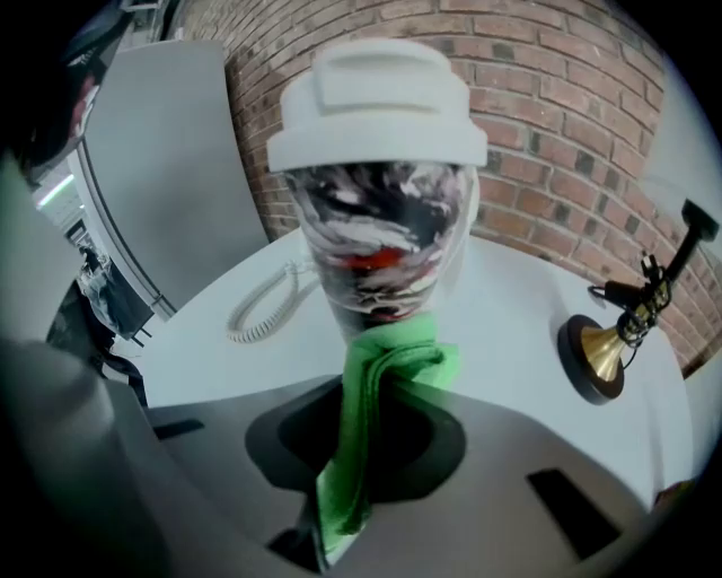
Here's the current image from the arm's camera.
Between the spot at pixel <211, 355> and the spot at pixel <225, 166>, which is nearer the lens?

the spot at pixel <211, 355>

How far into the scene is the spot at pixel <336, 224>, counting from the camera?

0.052m

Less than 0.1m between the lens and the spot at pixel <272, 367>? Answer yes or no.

no

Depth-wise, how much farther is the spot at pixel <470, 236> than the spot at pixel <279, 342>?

0.164m

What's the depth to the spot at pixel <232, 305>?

0.235m

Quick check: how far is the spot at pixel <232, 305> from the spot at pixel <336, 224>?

0.275m

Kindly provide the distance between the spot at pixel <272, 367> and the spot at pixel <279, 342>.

0.031m

